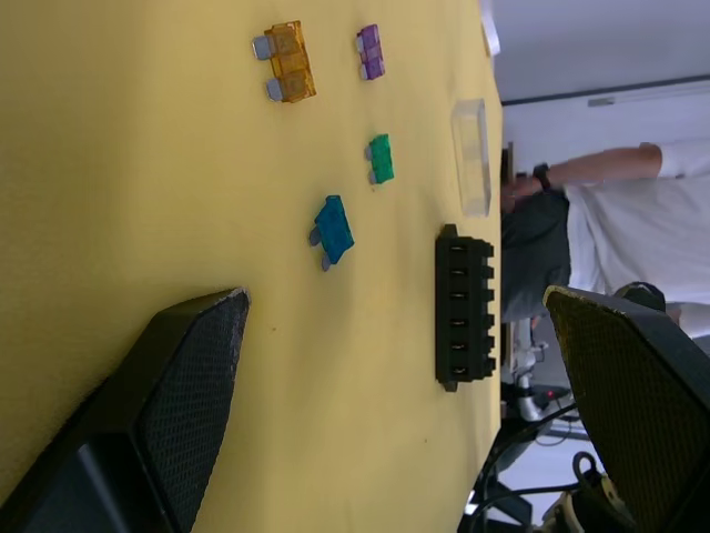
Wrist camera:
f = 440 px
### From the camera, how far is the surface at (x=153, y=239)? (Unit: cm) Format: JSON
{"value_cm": 7.9}

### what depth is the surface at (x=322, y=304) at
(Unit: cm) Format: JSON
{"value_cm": 13.5}

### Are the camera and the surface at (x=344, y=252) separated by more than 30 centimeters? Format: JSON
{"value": false}

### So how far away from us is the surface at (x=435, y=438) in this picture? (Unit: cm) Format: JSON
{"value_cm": 26.9}

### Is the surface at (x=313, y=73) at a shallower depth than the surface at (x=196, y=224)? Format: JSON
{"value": false}

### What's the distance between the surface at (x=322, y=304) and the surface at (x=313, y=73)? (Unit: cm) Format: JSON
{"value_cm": 7.0}

